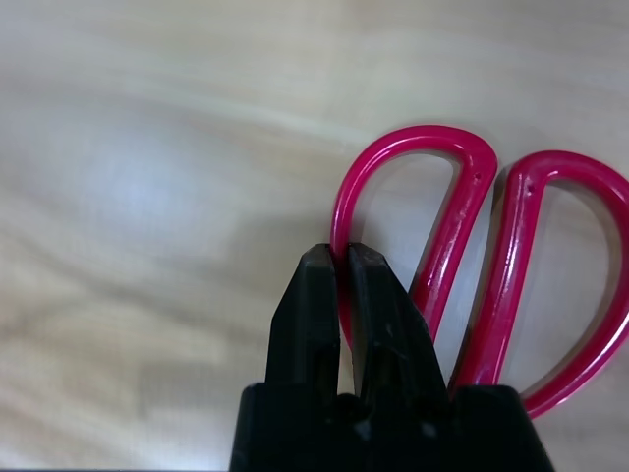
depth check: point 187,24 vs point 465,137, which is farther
point 187,24
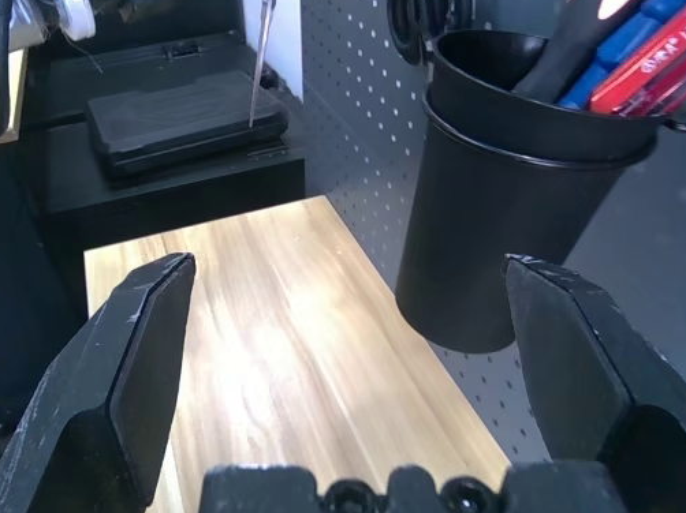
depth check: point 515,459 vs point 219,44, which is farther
point 219,44
